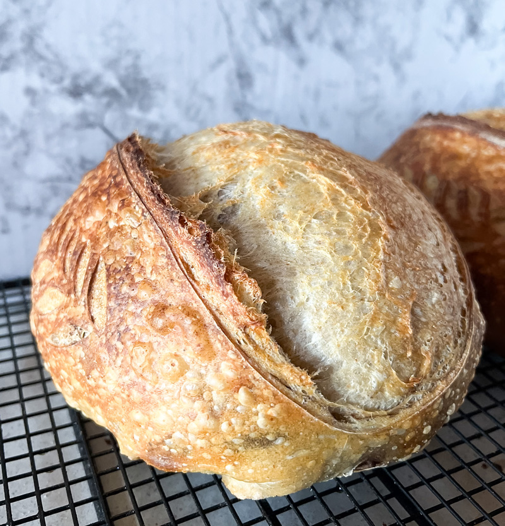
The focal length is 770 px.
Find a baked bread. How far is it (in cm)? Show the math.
Location: (267, 326)
Opposite edges: (34, 266), (479, 352)
Apparent size = sqrt((479 - 34)**2 + (352 - 266)**2) = 453 px
Physical size ~ 21.0 cm
Distance = focal length * physical size / apparent size = 770 * 21.0 / 453 = 35.7 cm
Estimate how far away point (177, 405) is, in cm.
33.9
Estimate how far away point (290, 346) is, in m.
0.348
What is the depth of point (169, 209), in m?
0.354
